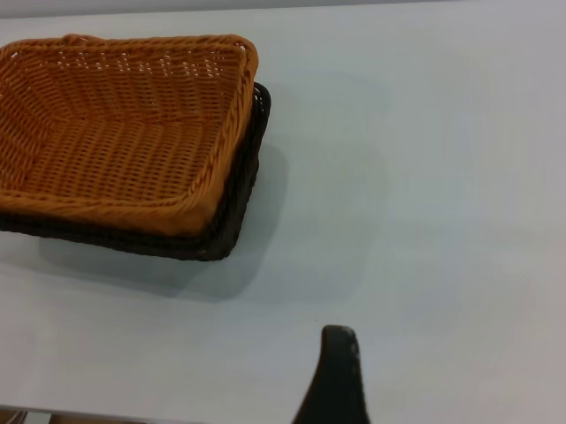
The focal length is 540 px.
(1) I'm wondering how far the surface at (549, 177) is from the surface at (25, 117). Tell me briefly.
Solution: About 55.4 cm apart.
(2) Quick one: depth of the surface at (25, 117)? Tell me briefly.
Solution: 59.5 cm.
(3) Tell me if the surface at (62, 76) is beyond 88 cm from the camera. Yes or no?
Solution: No
